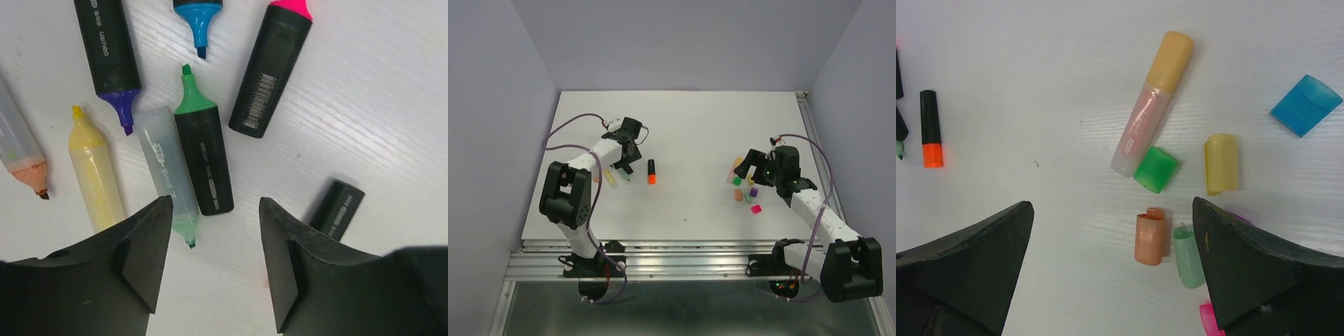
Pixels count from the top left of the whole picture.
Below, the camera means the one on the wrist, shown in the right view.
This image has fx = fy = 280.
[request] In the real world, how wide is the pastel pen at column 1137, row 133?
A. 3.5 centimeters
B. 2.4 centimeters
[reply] B.
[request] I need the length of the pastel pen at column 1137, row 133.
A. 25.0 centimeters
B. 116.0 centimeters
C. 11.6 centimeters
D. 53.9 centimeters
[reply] C.
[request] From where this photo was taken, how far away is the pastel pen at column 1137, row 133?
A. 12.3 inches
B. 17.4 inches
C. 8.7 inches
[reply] C.
